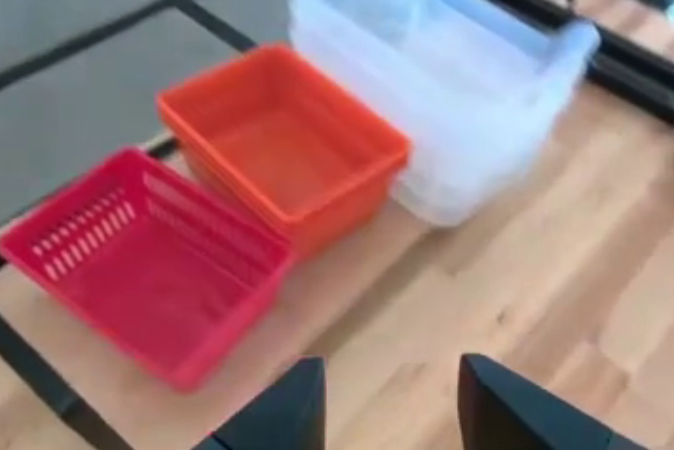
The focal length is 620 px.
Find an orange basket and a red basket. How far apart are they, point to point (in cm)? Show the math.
Orange basket: at (287, 145), depth ≈ 49.3 cm
Red basket: at (145, 253), depth ≈ 45.1 cm
Offset in the image plane ≈ 13.4 cm
Depth offset = 49.3 − 45.1 = 4.2 cm
Distance = √(offset in the image plane² + depth offset²) = √(13.4² + 4.2²) = 14.0 cm
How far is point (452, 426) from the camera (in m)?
0.43
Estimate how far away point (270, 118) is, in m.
0.50
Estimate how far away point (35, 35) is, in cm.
200.5
